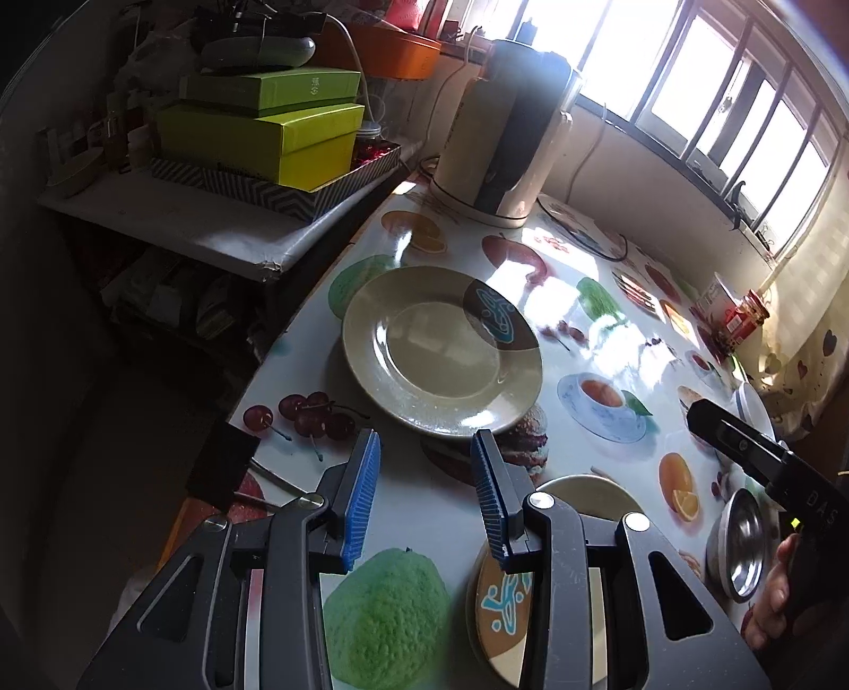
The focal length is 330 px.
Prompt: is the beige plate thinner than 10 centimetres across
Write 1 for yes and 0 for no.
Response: 0

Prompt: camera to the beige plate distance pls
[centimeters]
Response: 23 centimetres

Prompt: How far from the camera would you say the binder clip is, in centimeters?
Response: 15 centimetres

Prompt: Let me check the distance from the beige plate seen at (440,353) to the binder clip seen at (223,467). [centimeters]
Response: 16 centimetres

